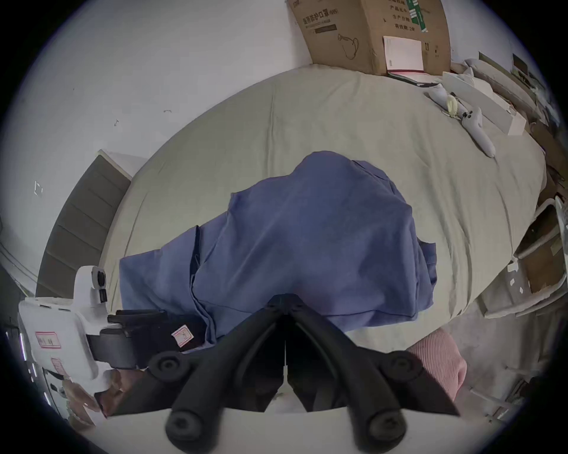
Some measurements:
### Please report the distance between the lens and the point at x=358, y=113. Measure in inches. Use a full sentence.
The camera is separated from the point at x=358, y=113 by 10.0 in.

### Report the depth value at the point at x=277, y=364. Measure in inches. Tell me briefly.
The depth of the point at x=277, y=364 is 2.8 in.

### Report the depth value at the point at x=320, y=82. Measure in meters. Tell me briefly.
The depth of the point at x=320, y=82 is 0.405 m.

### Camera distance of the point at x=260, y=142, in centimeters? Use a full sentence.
The point at x=260, y=142 appears at a camera distance of 30.0 cm.

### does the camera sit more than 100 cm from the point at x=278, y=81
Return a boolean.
False

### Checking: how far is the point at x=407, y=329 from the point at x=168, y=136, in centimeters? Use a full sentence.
The direct distance between the point at x=407, y=329 and the point at x=168, y=136 works out to 131.9 cm.

